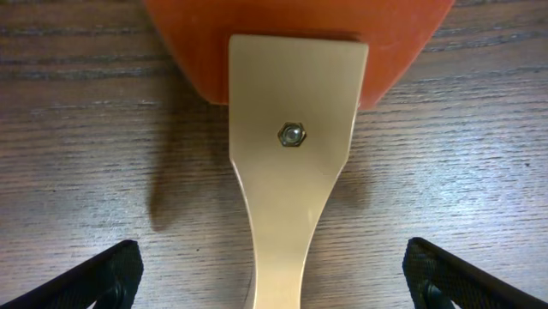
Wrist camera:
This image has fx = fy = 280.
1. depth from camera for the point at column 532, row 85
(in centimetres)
Its depth is about 9.2 centimetres.
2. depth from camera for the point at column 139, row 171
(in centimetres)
Its depth is about 9.5 centimetres.
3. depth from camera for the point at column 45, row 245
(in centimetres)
Its depth is about 10.5 centimetres.
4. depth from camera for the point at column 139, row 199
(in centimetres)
Its depth is about 9.9 centimetres.
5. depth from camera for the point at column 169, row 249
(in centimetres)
Its depth is about 11.0 centimetres.
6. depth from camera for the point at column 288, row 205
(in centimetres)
Its depth is about 8.4 centimetres.
